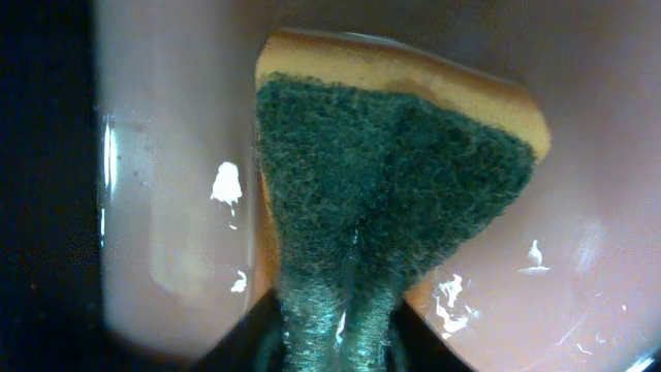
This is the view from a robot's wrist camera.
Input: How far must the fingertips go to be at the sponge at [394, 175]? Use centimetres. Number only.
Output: 4.7
